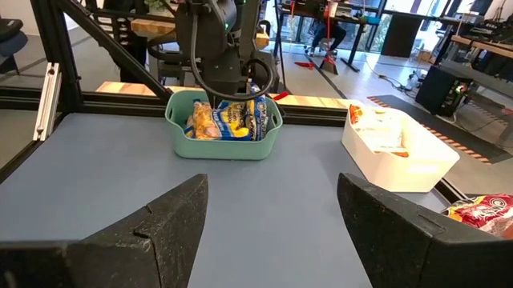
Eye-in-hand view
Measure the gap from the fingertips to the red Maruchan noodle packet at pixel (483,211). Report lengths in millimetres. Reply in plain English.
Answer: It measures 335mm.
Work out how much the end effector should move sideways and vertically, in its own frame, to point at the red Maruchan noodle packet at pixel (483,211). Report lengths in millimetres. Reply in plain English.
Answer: Shift 263mm right and 129mm down.
